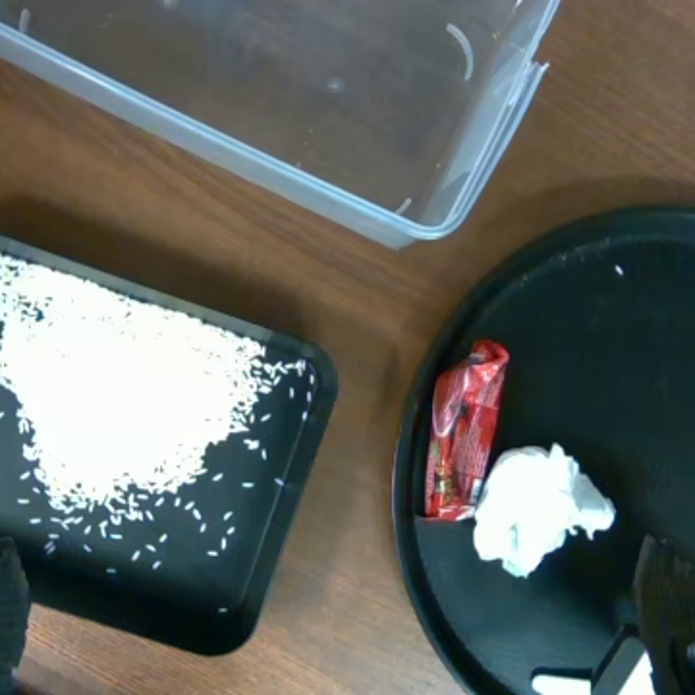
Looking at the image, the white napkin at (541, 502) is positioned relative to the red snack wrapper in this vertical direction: down.
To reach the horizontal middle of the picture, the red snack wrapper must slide left.
